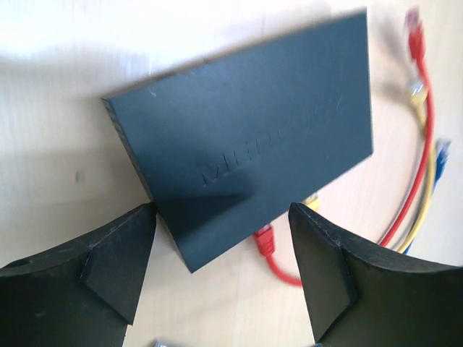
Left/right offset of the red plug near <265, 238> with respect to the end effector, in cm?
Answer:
Around 2.9 cm right.
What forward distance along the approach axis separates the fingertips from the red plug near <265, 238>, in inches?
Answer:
Close to 0.5 in.
